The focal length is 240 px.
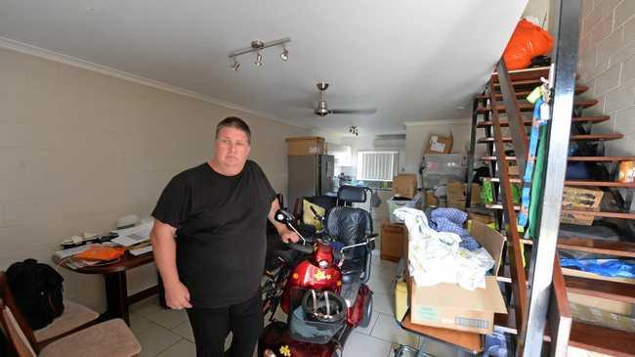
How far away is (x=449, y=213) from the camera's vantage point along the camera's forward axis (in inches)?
72.2

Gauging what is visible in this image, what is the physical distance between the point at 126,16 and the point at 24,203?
165 cm

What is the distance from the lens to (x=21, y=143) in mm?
1786

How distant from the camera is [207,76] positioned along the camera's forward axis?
239 centimetres

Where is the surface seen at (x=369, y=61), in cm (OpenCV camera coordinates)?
(44, -99, 200)

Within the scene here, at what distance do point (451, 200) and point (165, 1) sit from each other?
378 cm

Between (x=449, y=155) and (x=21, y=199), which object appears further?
(x=449, y=155)

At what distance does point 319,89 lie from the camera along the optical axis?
2717 mm

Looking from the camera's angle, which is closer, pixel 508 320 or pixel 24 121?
pixel 508 320

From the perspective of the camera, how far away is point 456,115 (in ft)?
13.3

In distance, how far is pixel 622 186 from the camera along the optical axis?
1.45 m

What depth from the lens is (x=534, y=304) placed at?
869 mm

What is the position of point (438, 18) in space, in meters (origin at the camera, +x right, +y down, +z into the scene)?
(0.71, -0.94, 1.39)

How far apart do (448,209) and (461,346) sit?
958 mm

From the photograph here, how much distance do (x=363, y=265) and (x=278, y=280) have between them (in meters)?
0.87

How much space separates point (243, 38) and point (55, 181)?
195 centimetres

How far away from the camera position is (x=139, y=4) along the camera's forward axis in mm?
1290

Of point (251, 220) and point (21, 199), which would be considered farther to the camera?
point (21, 199)

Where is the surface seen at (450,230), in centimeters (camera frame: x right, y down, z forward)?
(94, 37, 167)

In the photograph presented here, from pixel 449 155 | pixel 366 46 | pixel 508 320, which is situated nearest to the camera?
pixel 508 320

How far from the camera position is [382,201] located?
5387 millimetres

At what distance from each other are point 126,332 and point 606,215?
2.90m

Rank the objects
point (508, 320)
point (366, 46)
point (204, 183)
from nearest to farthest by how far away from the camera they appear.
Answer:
point (204, 183) → point (508, 320) → point (366, 46)
